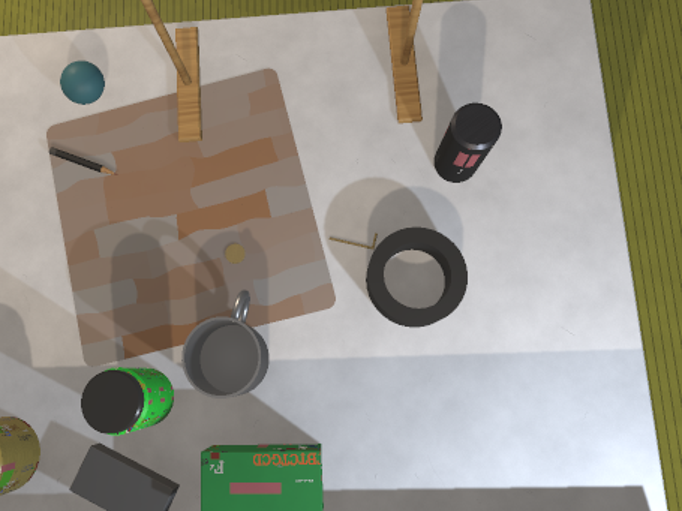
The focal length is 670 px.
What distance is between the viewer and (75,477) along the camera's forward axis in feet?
2.464

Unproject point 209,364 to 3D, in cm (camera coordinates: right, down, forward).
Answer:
(-16.0, 13.2, 80.2)

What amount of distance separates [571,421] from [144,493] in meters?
0.490

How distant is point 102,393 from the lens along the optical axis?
66.4 cm

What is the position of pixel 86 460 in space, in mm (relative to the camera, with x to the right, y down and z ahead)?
(-293, 236, 754)

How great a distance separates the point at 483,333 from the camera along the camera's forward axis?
0.818m

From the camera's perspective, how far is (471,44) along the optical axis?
88.1 centimetres

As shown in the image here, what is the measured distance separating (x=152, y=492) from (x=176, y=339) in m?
0.175

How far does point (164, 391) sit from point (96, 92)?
0.392 metres

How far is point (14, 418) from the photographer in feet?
2.546

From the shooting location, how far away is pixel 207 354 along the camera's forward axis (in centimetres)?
80.4

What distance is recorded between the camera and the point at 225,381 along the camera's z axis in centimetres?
79.9

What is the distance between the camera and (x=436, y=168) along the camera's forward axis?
83.8cm

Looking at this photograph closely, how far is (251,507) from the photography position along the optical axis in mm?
712

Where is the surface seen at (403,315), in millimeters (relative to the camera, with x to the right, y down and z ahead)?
(70, 67, 772)
